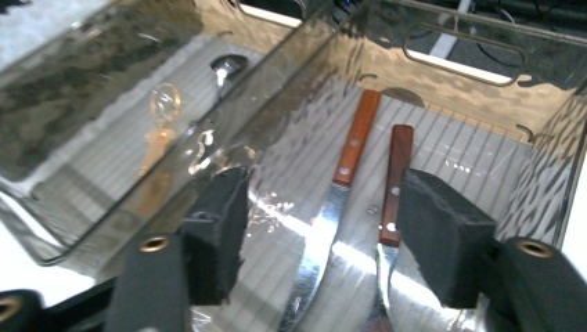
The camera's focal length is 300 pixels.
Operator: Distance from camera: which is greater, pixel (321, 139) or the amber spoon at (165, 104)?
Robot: amber spoon at (165, 104)
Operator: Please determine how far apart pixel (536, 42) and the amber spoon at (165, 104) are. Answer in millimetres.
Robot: 301
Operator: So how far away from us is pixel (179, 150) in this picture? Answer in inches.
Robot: 6.6
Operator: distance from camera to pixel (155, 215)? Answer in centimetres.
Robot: 13.8
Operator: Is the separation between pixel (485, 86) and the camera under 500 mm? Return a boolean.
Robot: true
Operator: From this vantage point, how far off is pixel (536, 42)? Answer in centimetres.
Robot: 19.3
